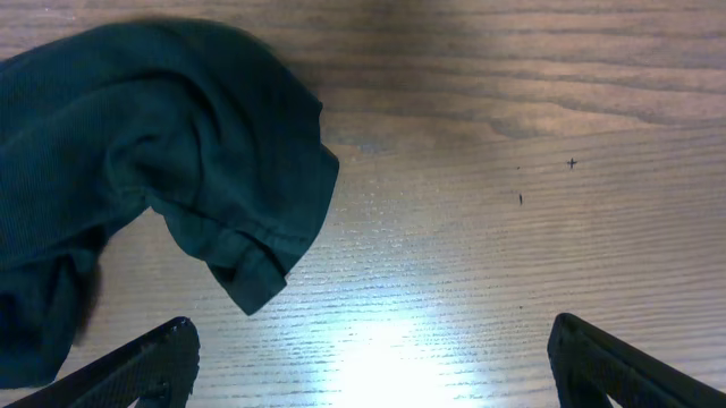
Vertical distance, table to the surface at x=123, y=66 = 3 centimetres
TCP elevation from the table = 12 centimetres
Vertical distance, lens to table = 22 centimetres
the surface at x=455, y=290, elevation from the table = 0 centimetres
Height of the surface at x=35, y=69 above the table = 3 centimetres
